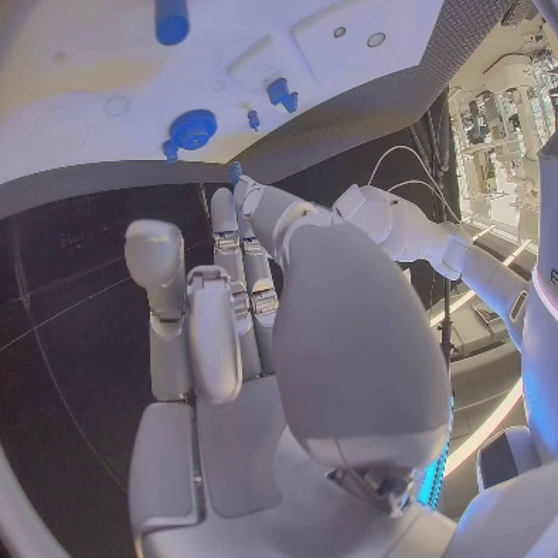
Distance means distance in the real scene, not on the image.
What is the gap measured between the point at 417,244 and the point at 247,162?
407mm

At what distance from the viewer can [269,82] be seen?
0.169m

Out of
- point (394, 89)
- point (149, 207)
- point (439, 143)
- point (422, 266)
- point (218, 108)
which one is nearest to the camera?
point (218, 108)

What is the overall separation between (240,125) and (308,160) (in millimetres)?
400

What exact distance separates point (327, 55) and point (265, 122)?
0.141 metres

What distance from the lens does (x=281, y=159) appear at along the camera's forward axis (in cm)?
48.8

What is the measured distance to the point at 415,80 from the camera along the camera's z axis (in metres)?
0.205

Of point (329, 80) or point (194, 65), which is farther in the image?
point (329, 80)

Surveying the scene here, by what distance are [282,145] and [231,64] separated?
277mm

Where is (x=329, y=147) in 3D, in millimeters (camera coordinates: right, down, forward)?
(152, -323, 517)

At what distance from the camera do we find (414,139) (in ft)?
1.701

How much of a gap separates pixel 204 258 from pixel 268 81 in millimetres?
878

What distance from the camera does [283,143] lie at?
1.255 ft

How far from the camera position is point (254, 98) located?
0.195 metres

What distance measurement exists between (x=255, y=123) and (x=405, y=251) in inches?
12.63

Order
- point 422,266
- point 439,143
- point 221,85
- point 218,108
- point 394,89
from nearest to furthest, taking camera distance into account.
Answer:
point 221,85 < point 218,108 < point 394,89 < point 439,143 < point 422,266

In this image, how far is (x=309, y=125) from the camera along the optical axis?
328mm

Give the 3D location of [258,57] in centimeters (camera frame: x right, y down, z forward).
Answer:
(-2.4, -16.6, 13.0)

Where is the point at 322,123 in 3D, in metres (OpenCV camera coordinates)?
(0.087, -0.259, 0.336)

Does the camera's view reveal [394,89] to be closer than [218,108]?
No

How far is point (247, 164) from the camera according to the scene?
0.430 m

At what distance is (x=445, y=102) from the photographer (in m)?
0.376
